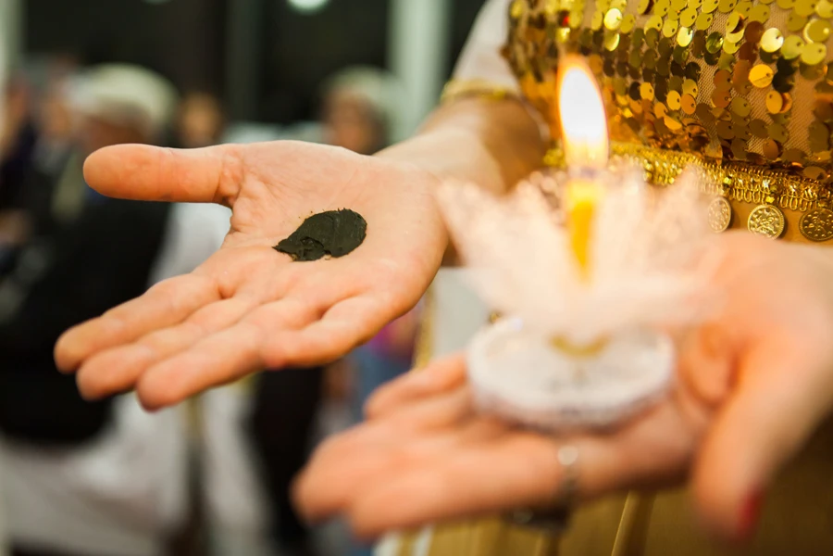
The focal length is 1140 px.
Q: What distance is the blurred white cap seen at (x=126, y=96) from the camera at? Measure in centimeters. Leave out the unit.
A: 203.4
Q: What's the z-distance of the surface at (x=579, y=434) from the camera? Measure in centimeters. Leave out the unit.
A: 66.8
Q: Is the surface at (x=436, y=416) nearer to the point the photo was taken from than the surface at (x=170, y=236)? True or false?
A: true
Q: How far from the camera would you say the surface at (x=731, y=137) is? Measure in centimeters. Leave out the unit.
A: 83.8
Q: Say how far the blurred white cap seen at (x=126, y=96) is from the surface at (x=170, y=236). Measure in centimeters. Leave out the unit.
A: 33.4
